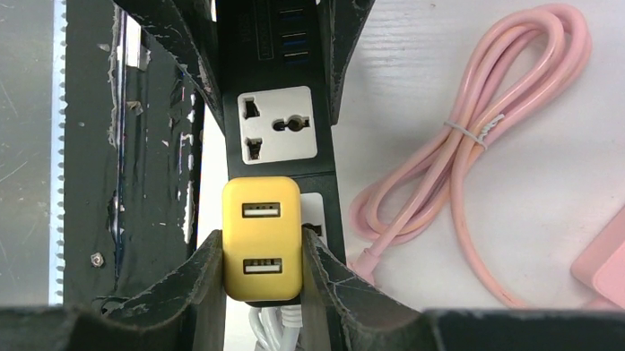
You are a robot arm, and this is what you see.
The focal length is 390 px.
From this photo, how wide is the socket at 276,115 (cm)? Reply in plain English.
Side to side, the width of the socket at 276,115 is about 3 cm.

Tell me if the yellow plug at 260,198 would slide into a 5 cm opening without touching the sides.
Yes.

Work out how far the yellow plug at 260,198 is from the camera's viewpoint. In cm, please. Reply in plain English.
The distance between the lens and the yellow plug at 260,198 is 13 cm.

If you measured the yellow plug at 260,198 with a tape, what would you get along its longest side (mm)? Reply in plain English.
Physically, the yellow plug at 260,198 is about 40 mm in length.

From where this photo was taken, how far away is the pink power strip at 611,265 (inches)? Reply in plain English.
The camera is separated from the pink power strip at 611,265 by 8 in.

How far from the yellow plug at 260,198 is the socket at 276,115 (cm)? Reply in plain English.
The segment joining the socket at 276,115 and the yellow plug at 260,198 has a length of 6 cm.

